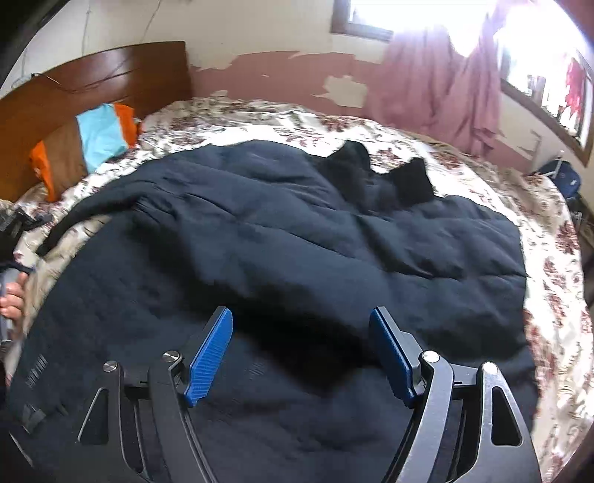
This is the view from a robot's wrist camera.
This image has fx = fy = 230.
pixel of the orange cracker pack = no orange cracker pack visible
large dark navy padded jacket position in the image = column 297, row 260
